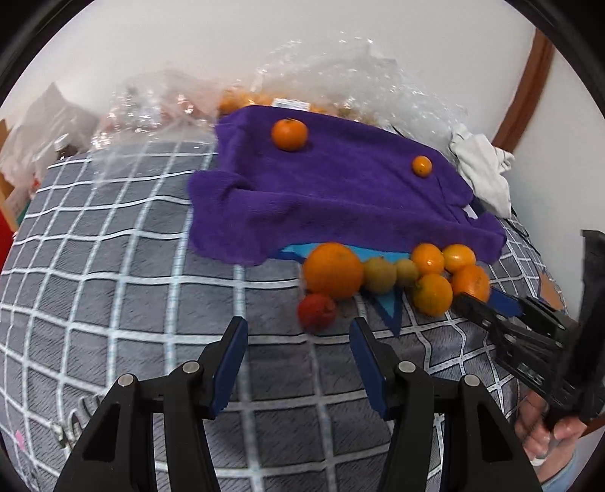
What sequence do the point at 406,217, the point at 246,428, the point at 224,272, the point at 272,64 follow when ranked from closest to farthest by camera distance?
the point at 246,428 → the point at 224,272 → the point at 406,217 → the point at 272,64

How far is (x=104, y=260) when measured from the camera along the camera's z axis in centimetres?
12.9

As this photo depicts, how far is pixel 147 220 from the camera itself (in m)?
0.16

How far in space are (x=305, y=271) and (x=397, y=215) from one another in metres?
0.09

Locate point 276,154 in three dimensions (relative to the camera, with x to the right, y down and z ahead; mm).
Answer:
(-25, -122, 241)

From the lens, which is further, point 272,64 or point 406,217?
point 272,64

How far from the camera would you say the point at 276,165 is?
0.23 m

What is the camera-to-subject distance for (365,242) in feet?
0.60

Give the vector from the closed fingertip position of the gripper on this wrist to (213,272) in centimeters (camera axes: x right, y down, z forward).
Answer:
(-5.6, -2.9, 1.6)

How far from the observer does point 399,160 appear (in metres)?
0.31

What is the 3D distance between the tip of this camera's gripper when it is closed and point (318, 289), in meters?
0.02

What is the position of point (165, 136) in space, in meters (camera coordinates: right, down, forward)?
(-0.161, -0.152, 0.215)

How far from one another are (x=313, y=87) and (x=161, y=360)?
432 mm

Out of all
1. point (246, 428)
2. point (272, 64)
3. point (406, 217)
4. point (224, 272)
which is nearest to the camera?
point (246, 428)

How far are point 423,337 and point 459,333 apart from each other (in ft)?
0.14

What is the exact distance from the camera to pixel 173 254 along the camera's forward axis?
14.6 centimetres

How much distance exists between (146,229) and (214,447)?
156mm

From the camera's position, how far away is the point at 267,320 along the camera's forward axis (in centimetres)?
13.6

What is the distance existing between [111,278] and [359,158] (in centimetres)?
30.3

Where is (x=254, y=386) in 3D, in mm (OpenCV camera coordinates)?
(-24, 66, 111)

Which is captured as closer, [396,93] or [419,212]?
[419,212]

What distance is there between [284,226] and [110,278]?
5.16 inches

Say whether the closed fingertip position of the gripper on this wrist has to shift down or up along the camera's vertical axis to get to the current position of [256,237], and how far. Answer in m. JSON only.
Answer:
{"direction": "up", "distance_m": 0.051}

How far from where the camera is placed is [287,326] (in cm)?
13.6

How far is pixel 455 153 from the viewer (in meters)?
0.38

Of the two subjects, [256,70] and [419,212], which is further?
[256,70]

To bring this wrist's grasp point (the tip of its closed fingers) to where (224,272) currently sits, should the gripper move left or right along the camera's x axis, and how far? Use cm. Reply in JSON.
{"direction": "left", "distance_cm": 4.9}
